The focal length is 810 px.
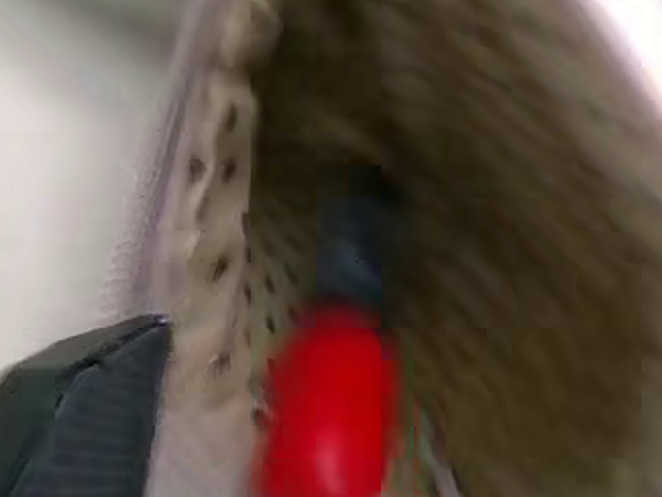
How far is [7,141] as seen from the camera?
0.483 feet

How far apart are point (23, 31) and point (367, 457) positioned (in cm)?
10.3

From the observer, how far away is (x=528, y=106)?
0.123m

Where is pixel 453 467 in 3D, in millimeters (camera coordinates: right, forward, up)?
(23, 151, -42)

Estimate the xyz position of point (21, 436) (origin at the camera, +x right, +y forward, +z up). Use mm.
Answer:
(-25, 67, -16)

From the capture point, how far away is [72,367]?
7.6 centimetres

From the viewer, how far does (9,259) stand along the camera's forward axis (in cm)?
14.2

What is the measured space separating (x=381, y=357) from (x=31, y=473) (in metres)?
0.065

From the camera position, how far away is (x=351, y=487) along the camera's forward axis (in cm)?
10.6

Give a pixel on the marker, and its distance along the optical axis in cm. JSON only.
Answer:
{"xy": [326, 416], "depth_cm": 10.9}

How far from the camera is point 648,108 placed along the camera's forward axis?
108 mm

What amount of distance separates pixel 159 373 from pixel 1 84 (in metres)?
0.079

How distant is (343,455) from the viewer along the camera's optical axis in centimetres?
10.7

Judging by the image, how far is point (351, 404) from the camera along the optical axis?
0.112 m

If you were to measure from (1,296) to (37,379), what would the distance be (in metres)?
0.072
